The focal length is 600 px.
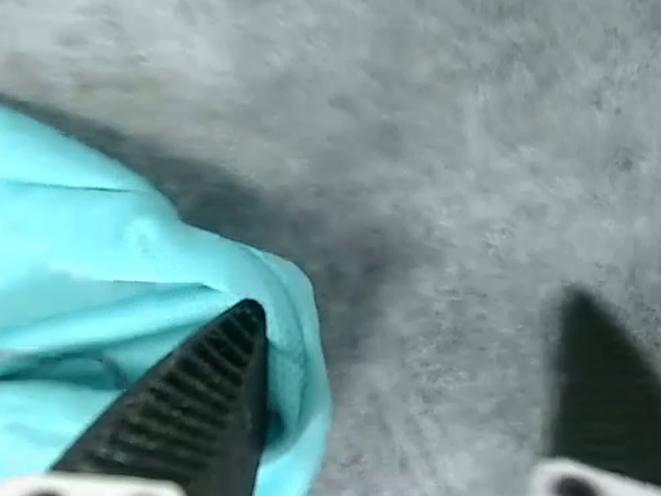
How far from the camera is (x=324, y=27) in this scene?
0.144 meters

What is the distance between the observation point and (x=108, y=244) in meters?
0.144

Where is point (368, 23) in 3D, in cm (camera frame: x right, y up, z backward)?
(0.9, 5.4, -14.2)

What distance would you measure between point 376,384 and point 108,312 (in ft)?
0.241

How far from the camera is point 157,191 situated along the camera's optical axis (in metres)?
0.158

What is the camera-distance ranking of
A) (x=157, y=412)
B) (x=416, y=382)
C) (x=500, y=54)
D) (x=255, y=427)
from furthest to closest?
(x=416, y=382) → (x=500, y=54) → (x=255, y=427) → (x=157, y=412)

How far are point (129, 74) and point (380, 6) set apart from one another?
0.214ft

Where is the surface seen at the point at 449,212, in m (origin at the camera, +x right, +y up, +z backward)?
(0.031, 0.009, -0.154)

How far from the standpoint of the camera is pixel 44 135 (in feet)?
0.477

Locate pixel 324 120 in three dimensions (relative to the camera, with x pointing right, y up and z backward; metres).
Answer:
(-0.002, 0.032, -0.150)

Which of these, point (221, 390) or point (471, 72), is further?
point (471, 72)

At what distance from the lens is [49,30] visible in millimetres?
152

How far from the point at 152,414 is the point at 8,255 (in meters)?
0.079

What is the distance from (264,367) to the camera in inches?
4.76

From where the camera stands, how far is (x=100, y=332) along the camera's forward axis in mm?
151

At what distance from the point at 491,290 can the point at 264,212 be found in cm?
6.3

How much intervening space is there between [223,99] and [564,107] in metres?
0.084

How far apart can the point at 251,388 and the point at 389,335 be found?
0.065 meters

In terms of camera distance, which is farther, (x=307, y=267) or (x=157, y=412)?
(x=307, y=267)

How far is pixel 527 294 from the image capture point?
0.158 metres

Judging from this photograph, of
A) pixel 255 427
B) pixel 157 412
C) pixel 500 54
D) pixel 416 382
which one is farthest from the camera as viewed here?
pixel 416 382

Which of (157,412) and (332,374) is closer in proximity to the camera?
(157,412)

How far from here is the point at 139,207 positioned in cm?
14.4
